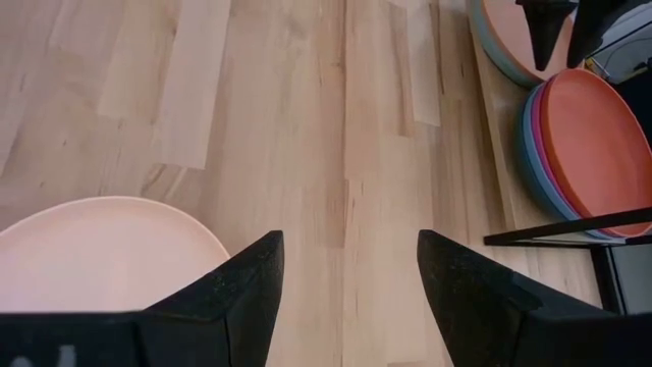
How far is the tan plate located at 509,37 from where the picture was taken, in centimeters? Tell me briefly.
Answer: The distance from the camera to the tan plate located at 509,37 is 41.4 cm.
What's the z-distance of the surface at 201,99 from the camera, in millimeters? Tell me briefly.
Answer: The surface at 201,99 lies at roughly 315 mm from the camera.
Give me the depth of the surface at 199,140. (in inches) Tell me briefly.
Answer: From the lens, the surface at 199,140 is about 11.9 in away.
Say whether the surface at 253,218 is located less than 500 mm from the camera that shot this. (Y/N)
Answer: Y.
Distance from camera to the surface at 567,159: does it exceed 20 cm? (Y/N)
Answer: Y.
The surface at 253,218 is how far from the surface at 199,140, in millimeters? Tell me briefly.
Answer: The surface at 199,140 and the surface at 253,218 are 88 mm apart.
